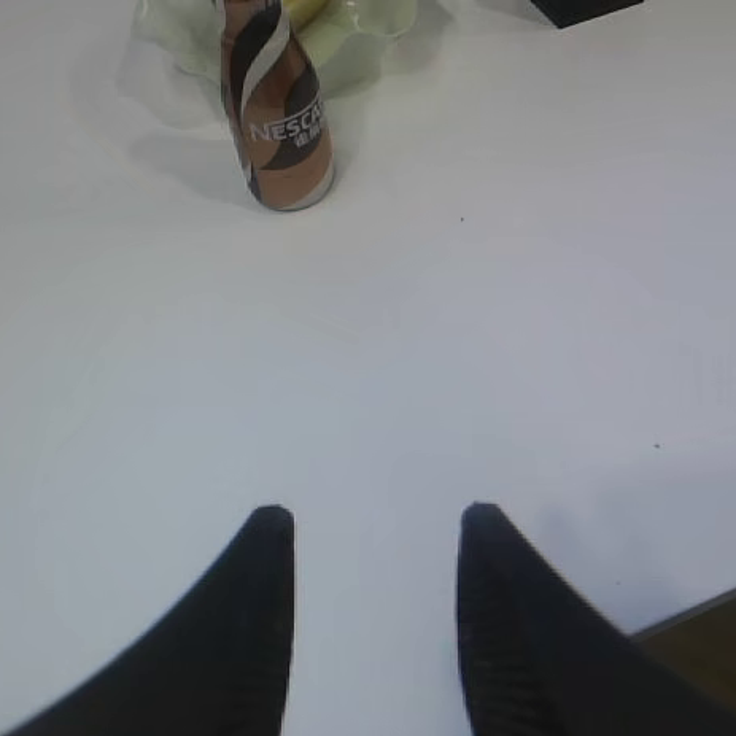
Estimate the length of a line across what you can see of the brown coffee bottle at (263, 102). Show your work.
Actual size ≈ 5.3 cm
Edge pixels: (226, 111), (318, 91)
Apparent size = √((318 − 226)² + (111 − 91)²) = 94 px
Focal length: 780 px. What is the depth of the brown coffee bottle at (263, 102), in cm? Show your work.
Depth = focal length × actual size ÷ apparent size = 780 × 5.3 ÷ 94 = 44.0 cm
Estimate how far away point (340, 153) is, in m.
0.53
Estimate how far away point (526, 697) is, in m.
0.08
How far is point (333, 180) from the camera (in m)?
0.51
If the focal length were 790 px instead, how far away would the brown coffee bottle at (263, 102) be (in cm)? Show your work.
Depth = focal length × actual size ÷ apparent size = 790 × 5.3 ÷ 94 = 44.5 cm
